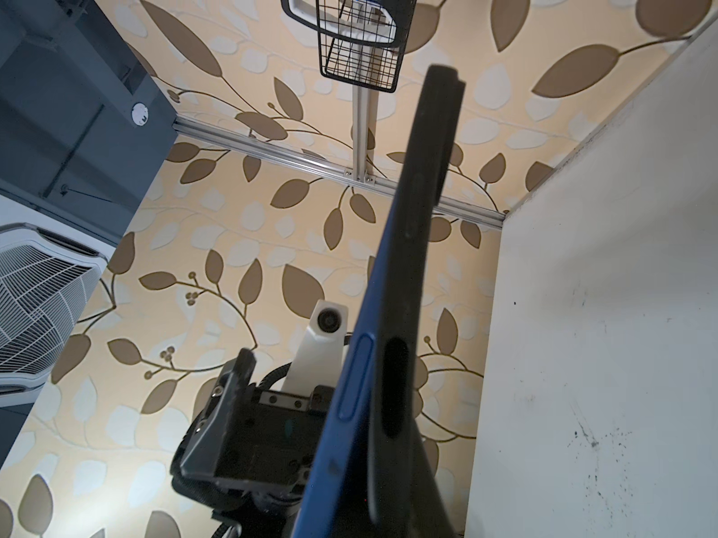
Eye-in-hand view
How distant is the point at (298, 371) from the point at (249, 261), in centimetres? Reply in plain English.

Straight line: 59.8 centimeters.

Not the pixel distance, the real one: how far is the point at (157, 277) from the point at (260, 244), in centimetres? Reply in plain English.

Around 25.2 centimeters, point to point.

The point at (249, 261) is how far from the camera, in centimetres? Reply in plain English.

Maybe 82.1 centimeters.

